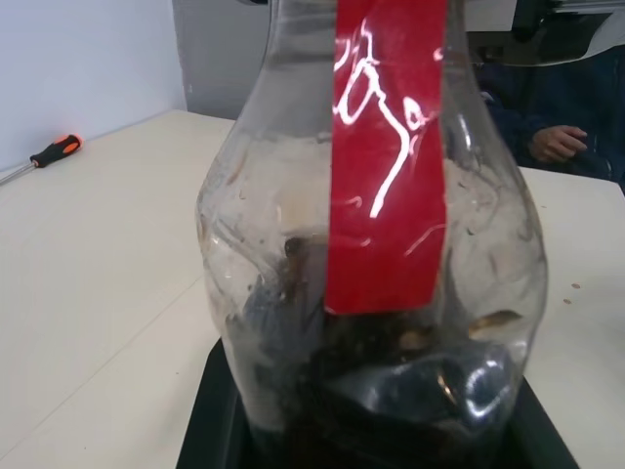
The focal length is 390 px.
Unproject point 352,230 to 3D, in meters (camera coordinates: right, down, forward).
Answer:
(0.008, -0.001, 0.075)

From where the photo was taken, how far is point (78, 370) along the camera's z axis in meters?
0.264

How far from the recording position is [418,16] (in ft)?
0.232

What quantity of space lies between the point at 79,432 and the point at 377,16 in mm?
270

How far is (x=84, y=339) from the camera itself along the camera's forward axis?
287 millimetres

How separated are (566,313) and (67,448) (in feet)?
1.191

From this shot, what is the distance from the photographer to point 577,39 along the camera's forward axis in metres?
0.141

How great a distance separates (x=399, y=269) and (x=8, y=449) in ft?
0.879

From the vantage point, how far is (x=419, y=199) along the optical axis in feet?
0.240

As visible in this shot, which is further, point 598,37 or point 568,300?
point 568,300

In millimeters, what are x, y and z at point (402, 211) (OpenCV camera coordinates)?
(17, -5, 73)

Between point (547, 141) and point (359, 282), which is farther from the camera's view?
point (547, 141)

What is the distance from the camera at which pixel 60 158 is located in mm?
579

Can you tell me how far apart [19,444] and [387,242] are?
0.876 ft

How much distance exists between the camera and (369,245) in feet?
0.244

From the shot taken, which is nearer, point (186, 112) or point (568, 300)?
point (568, 300)

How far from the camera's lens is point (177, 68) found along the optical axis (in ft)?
2.562

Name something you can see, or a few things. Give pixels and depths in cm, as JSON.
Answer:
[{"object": "dark drink", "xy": [391, 392], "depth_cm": 6.9}]
